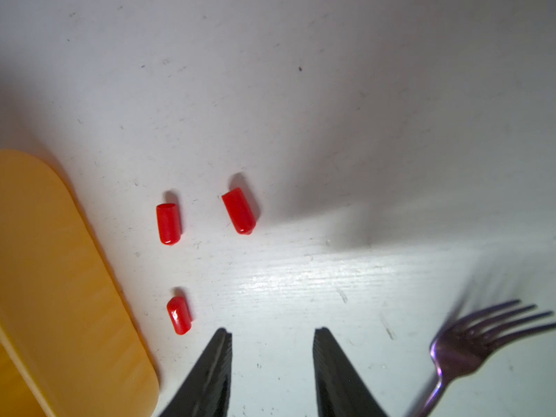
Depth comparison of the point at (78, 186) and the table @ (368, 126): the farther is the point at (78, 186).
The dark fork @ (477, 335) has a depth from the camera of 11.8 centimeters.
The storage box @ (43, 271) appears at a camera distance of 12.9 centimeters.
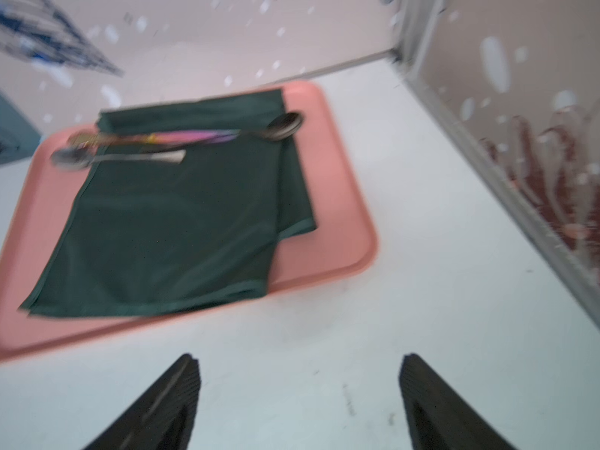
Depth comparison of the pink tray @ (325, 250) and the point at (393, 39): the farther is the point at (393, 39).
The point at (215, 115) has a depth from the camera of 33.9 centimeters.
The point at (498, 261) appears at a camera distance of 25.6 centimeters.
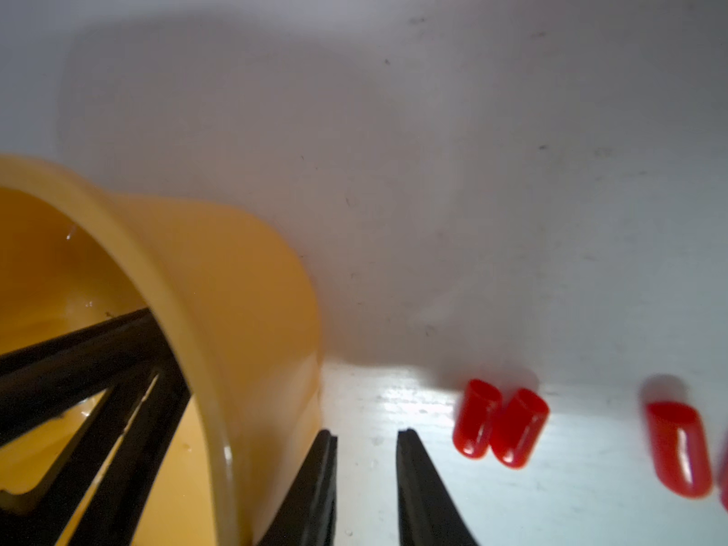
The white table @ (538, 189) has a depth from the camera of 9.1 centimeters.
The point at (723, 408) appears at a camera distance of 9.0 centimeters.
